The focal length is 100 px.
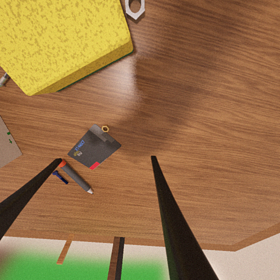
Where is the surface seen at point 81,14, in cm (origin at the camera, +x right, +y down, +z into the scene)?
(-3.8, -8.2, 6.6)

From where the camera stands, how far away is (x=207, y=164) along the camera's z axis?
189 millimetres

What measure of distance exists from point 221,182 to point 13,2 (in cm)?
34.8

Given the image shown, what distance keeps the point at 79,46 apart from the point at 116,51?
2.7 centimetres

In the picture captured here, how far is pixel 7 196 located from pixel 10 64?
341 mm

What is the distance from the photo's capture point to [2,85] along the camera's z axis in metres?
0.120

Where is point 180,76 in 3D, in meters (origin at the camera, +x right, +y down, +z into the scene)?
(0.047, -0.074, 0.117)

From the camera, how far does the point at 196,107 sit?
13.6 centimetres

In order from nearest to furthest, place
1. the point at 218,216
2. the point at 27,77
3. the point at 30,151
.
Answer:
1. the point at 27,77
2. the point at 30,151
3. the point at 218,216

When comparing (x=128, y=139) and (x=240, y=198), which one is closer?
(x=128, y=139)

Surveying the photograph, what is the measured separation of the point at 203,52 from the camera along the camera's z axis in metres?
0.107

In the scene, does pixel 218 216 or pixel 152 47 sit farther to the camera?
pixel 218 216

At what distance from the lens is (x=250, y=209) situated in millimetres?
275

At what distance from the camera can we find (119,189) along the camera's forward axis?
0.758ft

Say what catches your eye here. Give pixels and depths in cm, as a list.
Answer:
- nut [104, 129]: 15.1 cm
- card [94, 147]: 16.9 cm
- marker [75, 176]: 19.5 cm
- bolt [4, 79]: 11.6 cm
- sponge [60, 41]: 7.2 cm

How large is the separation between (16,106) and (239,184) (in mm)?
419

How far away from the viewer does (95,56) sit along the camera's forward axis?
0.077m

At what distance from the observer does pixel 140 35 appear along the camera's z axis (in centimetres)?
10.0
